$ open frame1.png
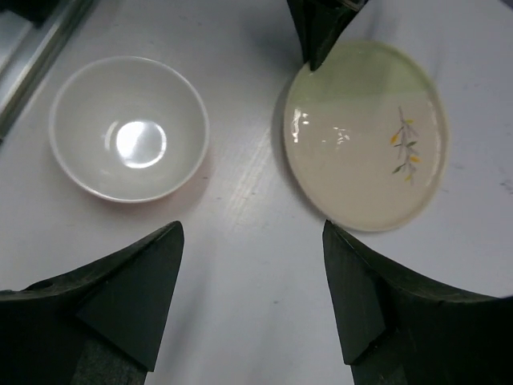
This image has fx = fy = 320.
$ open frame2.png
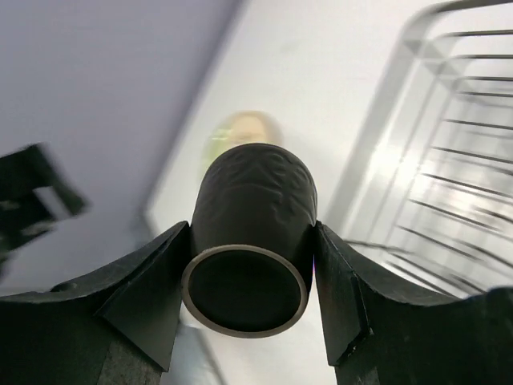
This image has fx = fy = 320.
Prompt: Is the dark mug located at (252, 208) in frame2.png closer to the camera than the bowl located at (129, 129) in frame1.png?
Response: yes

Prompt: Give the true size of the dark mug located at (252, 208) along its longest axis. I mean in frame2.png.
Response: approx. 9.0 centimetres

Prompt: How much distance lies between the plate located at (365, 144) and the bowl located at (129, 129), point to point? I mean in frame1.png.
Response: approx. 25.2 centimetres

